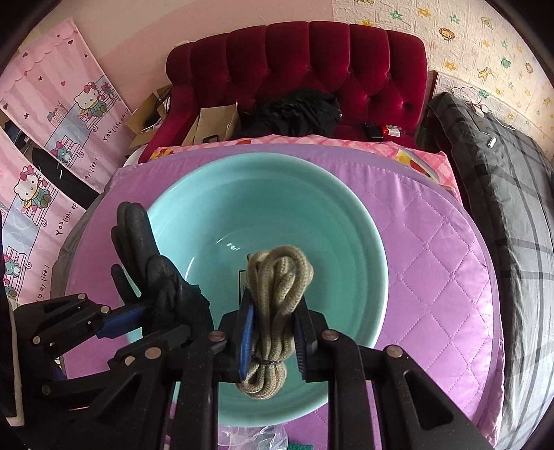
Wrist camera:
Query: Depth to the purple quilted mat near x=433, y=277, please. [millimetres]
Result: Roughly 214 mm.
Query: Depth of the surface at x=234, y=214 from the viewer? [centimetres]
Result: I'd say 27.6 cm.
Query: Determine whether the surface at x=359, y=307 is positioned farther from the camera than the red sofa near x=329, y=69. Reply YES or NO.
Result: NO
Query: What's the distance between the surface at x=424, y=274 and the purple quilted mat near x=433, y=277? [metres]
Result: Around 0.014 m, point to point.
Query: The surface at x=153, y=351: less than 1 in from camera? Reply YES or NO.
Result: NO
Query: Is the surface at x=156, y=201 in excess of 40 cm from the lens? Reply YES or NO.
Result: NO
